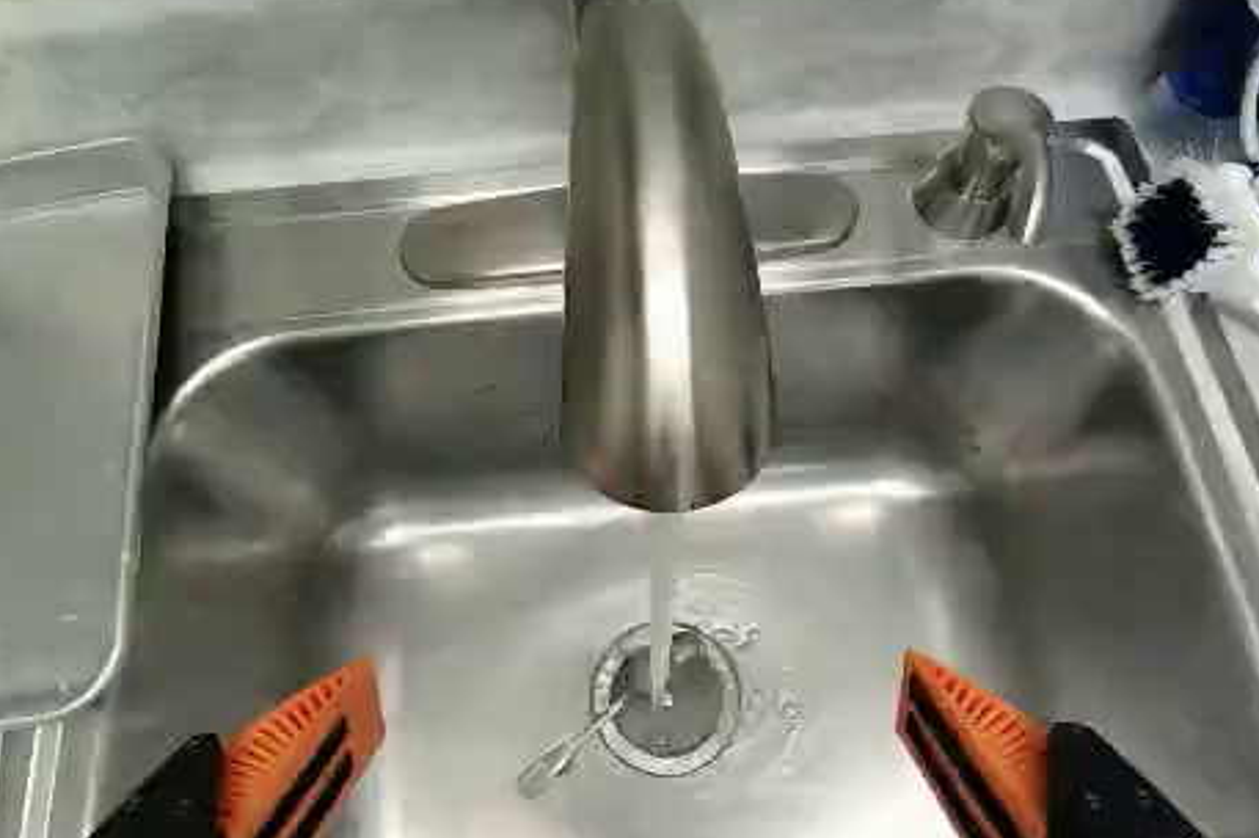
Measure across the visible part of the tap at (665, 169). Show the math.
Real size ≈ 3.7 cm
Endpoints: (570, 172), (738, 167)
Size in pixels = √((738 − 570)² + (172 − 167)²) = 168 px
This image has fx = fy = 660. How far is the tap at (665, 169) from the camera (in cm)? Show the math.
Distance = focal length × real size ÷ size in pixels = 660 × 3.7 ÷ 168 = 14.5 cm
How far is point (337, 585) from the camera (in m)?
0.493
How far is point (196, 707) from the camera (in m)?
0.340
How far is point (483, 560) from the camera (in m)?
0.528
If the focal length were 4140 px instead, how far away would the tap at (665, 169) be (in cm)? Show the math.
Distance = focal length × real size ÷ size in pixels = 4140 × 3.7 ÷ 168 = 91.2 cm
